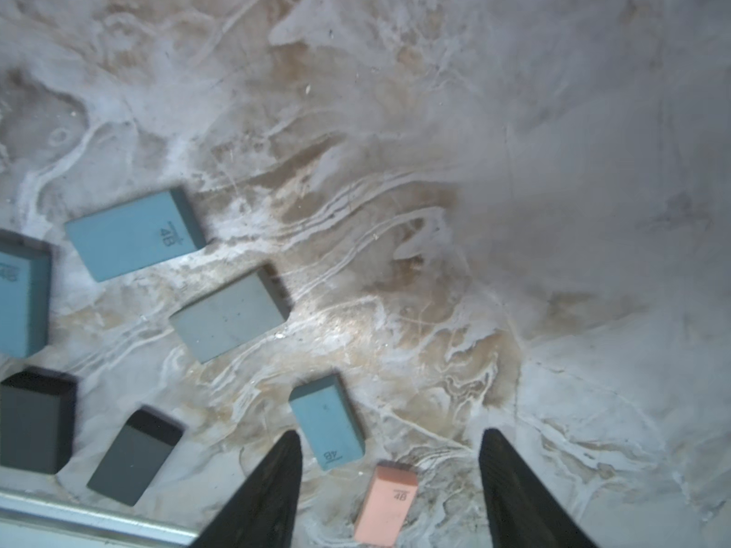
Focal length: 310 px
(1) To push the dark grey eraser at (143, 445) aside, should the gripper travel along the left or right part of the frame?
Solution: Left
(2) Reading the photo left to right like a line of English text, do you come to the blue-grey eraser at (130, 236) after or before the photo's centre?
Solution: Before
